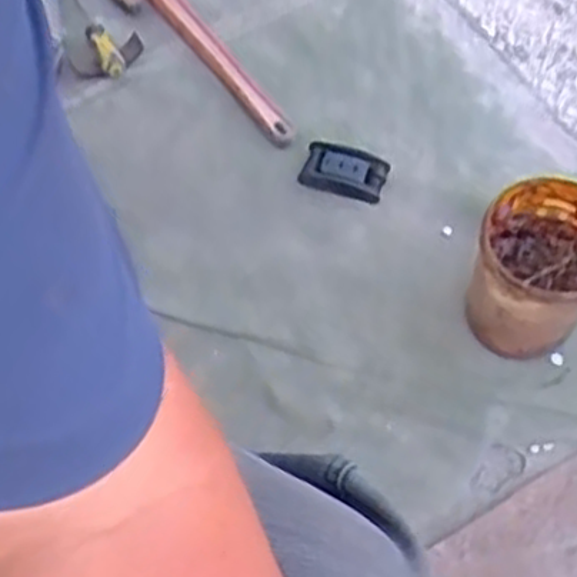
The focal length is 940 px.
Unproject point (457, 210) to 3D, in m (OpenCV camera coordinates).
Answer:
(0.175, -0.077, 0.996)

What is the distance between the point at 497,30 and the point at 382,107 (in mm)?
208

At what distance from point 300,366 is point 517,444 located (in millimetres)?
215

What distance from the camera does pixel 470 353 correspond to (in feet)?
2.950

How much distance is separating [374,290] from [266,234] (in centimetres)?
13.7

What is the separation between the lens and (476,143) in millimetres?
1042

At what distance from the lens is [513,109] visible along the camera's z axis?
3.541 feet

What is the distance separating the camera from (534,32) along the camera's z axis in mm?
1162

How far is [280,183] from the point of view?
1.021 m

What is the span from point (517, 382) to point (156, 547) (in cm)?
70.0

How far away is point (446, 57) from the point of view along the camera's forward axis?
1.109 meters

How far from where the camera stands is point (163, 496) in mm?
251

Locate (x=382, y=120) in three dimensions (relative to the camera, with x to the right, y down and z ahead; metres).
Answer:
(0.100, -0.177, 1.052)

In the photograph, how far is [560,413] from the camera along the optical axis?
870 mm

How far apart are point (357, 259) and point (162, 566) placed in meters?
0.734

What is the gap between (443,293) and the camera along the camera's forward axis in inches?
36.25

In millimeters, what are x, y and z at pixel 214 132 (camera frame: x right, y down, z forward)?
(-81, -167, 1059)
